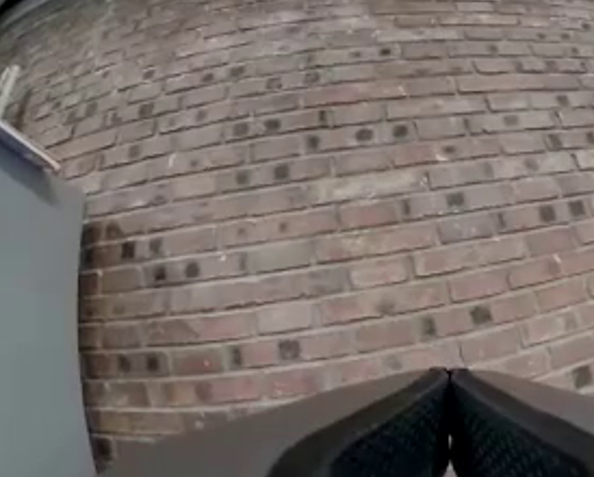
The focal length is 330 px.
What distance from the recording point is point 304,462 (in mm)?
64

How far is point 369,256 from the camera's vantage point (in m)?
0.623

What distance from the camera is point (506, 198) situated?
56.9cm

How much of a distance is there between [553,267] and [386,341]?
36.7cm

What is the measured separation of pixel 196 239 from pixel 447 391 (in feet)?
2.265

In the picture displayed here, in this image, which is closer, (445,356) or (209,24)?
(445,356)

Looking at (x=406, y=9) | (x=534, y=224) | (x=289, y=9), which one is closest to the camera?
(x=534, y=224)

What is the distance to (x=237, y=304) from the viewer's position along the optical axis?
0.675 metres

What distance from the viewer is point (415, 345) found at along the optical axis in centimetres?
56.3

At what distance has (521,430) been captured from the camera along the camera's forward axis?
6.0 cm

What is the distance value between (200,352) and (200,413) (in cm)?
11.7

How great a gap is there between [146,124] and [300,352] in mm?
667

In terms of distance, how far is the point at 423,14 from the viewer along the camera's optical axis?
2.427 feet

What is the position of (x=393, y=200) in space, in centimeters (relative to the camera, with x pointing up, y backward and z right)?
(7.5, -63.5, 18.6)

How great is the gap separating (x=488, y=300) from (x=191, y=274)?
592mm

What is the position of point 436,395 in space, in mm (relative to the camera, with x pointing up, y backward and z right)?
(-50, -91, 39)

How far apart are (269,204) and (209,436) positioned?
637 millimetres

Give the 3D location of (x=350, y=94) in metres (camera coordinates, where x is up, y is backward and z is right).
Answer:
(0.333, -0.722, 0.105)

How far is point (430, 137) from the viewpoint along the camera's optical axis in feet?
2.115

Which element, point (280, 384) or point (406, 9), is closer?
point (280, 384)

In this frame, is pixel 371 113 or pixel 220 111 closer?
pixel 371 113

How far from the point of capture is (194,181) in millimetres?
770

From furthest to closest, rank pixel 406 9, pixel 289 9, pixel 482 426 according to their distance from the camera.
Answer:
pixel 289 9
pixel 406 9
pixel 482 426
